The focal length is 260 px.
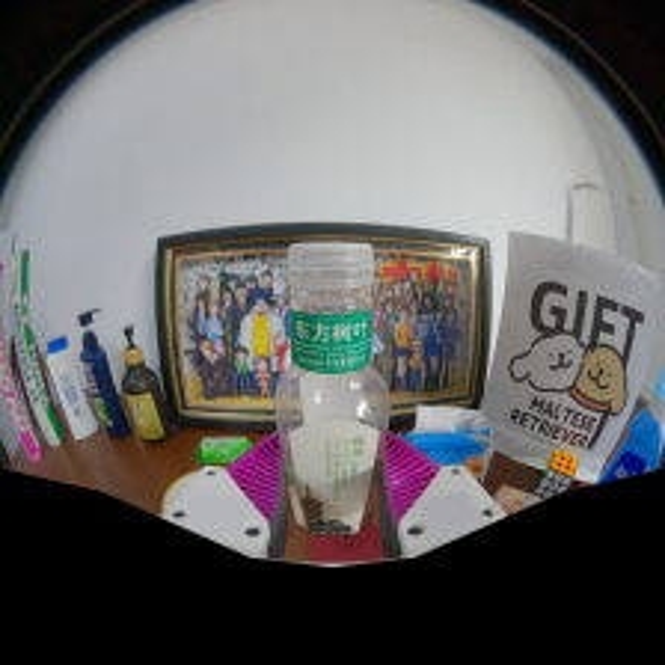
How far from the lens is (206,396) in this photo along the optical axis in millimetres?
406

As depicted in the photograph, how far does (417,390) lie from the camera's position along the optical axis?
1.450ft

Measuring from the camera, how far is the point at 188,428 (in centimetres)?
39.7

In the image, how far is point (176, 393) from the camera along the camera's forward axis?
390mm

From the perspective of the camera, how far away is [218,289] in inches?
15.50

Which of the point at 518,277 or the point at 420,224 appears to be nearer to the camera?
the point at 518,277

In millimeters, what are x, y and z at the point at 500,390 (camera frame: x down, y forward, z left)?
(92, 334, -257)

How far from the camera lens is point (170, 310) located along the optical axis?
1.227 feet

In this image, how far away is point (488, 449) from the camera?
265 millimetres

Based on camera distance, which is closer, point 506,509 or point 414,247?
point 506,509

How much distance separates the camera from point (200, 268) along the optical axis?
15.29 inches

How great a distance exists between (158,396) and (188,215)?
33.2 cm

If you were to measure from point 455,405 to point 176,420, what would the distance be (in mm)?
521

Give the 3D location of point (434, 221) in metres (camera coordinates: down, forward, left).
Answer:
(-0.213, 0.444, -0.195)

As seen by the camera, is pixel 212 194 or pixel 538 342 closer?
pixel 538 342

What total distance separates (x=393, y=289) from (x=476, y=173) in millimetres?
346

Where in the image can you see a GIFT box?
(574, 363)

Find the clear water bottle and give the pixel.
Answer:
[333, 402]

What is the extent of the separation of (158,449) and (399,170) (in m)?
0.663
